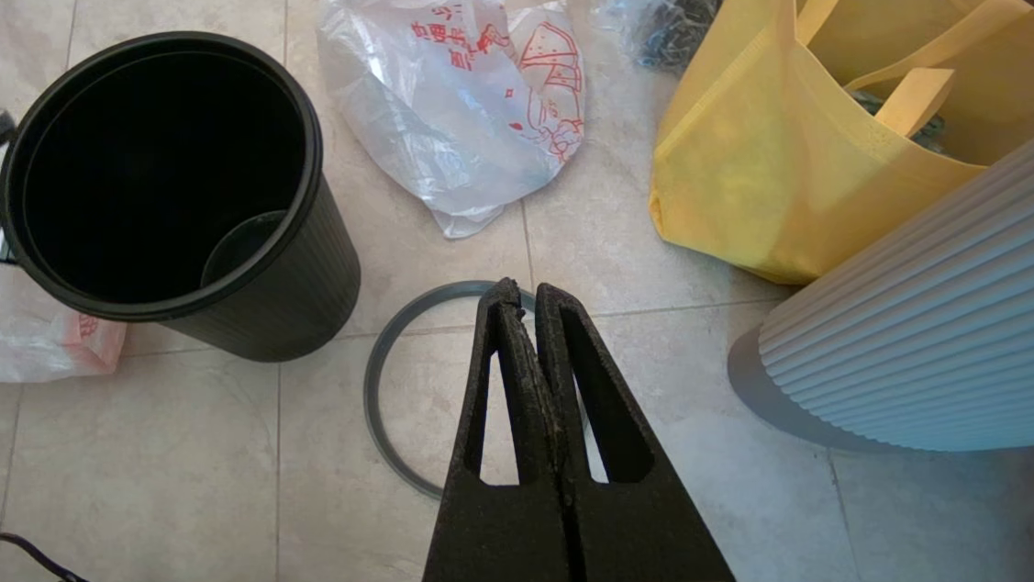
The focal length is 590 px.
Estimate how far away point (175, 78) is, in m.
0.51
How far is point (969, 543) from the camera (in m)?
0.62
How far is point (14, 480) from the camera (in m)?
0.63
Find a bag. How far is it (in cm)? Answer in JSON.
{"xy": [453, 75], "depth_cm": 58.8}
